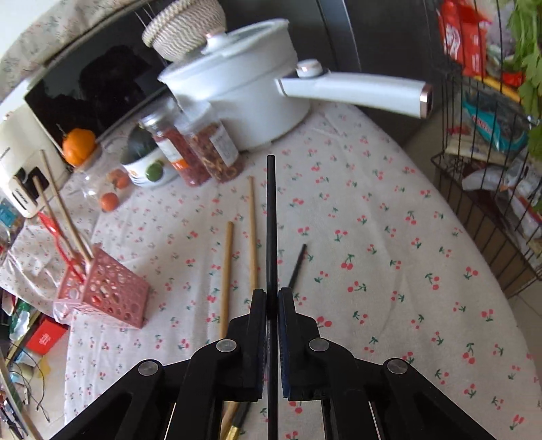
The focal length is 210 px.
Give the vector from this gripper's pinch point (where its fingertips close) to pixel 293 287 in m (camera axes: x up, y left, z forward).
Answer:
(-0.023, -0.020, 0.119)

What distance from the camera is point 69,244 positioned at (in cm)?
24.7

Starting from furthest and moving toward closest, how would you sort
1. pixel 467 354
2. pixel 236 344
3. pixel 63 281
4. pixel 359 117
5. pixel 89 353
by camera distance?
pixel 359 117, pixel 89 353, pixel 63 281, pixel 467 354, pixel 236 344

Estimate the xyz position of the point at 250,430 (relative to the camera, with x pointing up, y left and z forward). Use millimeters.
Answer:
(-180, 20, 168)

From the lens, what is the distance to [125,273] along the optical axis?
0.274 meters

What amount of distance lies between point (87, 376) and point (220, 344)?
35.9cm

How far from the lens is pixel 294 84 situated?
12.06 inches

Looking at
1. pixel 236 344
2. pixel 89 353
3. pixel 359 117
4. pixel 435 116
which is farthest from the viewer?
pixel 435 116

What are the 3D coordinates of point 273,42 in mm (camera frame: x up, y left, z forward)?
(263, -2, 286)

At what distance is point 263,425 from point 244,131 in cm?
38.0

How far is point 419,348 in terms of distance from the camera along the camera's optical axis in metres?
0.165

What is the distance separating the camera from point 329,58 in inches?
19.03

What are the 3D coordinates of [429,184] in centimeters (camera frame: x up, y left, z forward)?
(5.3, -19.2, 26.0)

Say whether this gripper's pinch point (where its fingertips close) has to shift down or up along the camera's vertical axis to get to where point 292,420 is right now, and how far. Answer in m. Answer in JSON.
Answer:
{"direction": "down", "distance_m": 0.126}

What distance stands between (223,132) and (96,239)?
35.3cm

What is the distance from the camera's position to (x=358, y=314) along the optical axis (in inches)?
8.14

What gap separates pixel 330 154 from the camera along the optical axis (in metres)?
0.346

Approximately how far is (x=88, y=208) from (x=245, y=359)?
734 mm

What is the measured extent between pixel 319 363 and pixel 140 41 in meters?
0.692

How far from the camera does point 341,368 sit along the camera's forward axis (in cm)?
6.6

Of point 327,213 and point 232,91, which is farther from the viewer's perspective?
point 232,91

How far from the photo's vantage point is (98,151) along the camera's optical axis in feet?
1.368

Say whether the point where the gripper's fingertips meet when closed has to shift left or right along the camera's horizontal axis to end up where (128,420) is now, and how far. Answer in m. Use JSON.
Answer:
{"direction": "left", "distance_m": 0.038}

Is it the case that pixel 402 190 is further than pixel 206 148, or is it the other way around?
pixel 206 148

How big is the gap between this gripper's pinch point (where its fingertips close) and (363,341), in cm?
11.6

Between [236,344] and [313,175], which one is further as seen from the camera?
[313,175]

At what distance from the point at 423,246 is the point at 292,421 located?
0.667 feet
